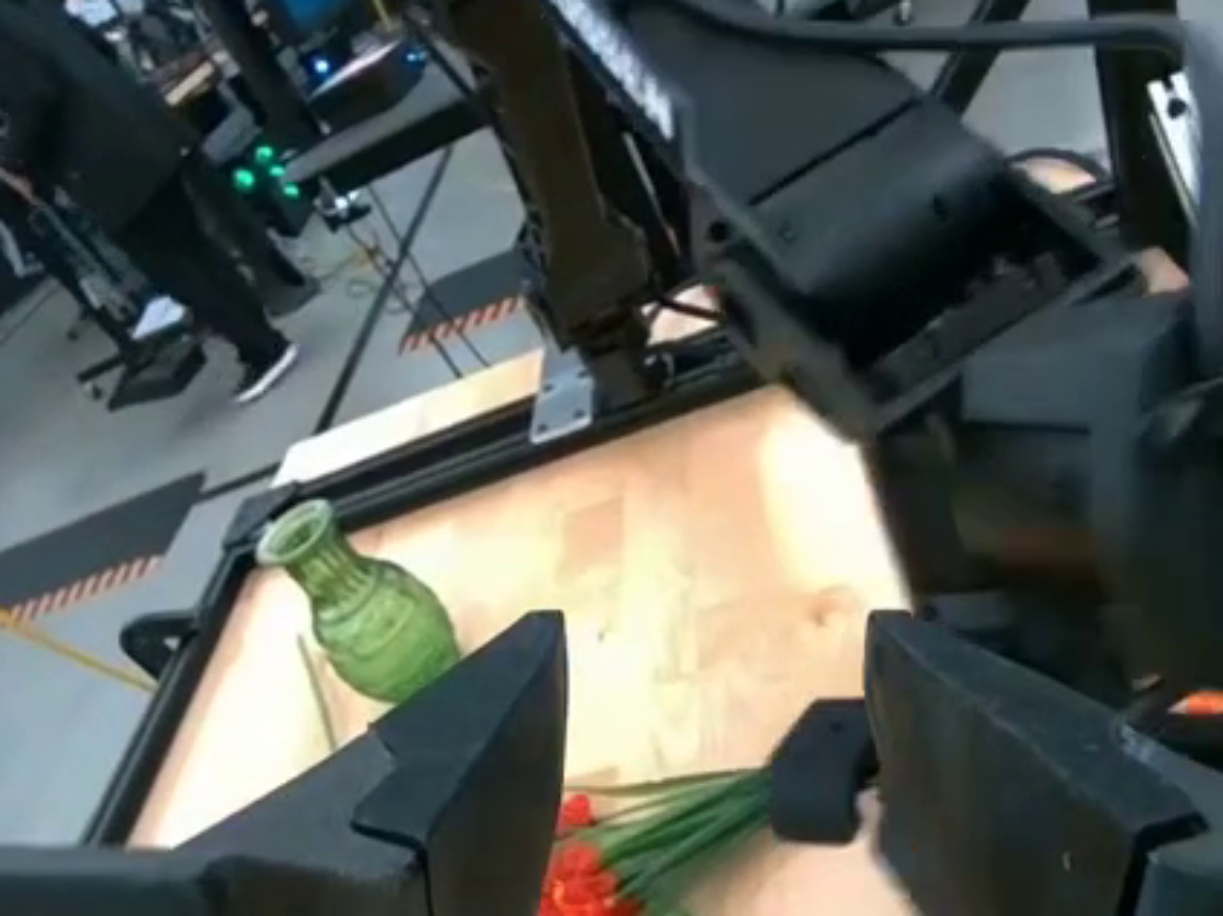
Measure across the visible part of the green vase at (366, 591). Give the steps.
True span ≈ 6.0 cm
Edge pixels: (313, 628), (401, 567)
Span in pixels = √((401 - 313)² + (628 - 567)²) = 107 px
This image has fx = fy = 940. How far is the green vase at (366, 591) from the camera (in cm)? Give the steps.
Distance from the camera = focal length × true span / span in pixels = 940 × 6.0 / 107 = 52.7 cm
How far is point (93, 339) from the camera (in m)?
4.824
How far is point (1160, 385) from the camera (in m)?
0.169
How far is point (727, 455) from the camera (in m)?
0.627
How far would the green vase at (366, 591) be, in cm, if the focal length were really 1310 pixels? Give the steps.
Distance from the camera = focal length × true span / span in pixels = 1310 × 6.0 / 107 = 73.5 cm
